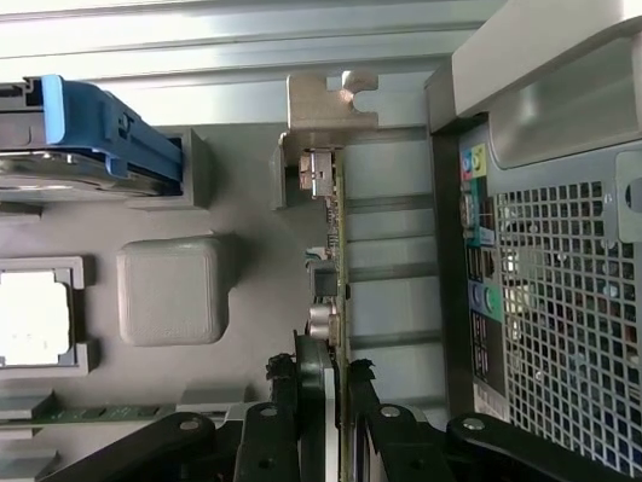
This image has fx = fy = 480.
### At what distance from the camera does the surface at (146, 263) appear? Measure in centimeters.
12.7 centimeters.

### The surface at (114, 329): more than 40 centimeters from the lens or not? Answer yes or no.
No.

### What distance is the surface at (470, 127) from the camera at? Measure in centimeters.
24.0 centimeters.

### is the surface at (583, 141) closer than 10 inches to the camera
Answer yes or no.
Yes.

